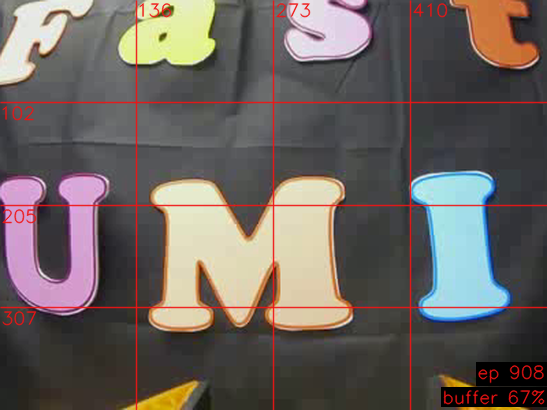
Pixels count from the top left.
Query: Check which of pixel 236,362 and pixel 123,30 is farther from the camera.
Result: Pixel 123,30.
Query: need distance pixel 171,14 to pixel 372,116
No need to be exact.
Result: Approx. 24 inches.
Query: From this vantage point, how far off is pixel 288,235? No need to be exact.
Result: Approx. 32 inches.
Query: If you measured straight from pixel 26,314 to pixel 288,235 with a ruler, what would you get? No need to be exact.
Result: Approx. 24 inches.
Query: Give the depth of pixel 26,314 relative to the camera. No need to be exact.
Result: Approx. 32 inches.
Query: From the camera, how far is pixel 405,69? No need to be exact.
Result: Approx. 35 inches.
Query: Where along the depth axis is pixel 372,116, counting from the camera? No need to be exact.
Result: Approx. 34 inches.
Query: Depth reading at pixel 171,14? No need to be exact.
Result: Approx. 39 inches.
